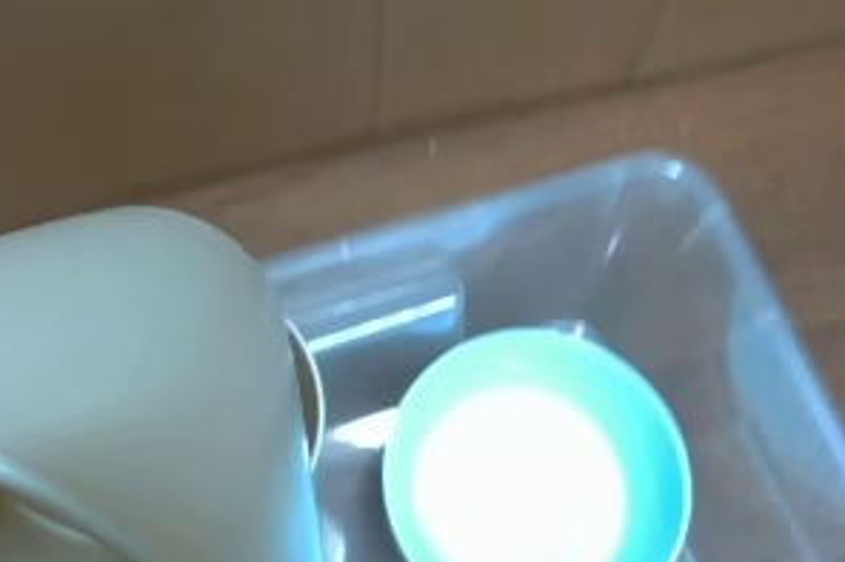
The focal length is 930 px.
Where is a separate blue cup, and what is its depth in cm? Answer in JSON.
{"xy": [535, 455], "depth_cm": 40.8}
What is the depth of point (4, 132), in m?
0.414
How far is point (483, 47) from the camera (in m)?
0.447
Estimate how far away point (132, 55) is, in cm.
38.8
